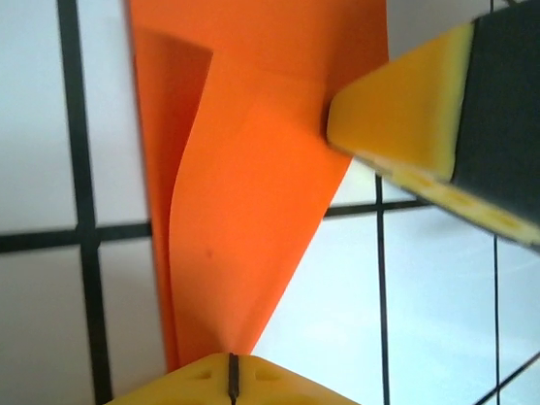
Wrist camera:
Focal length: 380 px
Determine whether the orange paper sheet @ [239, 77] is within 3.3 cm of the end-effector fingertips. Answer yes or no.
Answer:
No.
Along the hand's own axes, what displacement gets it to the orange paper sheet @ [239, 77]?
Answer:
Right by 0.1 cm, up by 6.5 cm, forward by 3.6 cm.
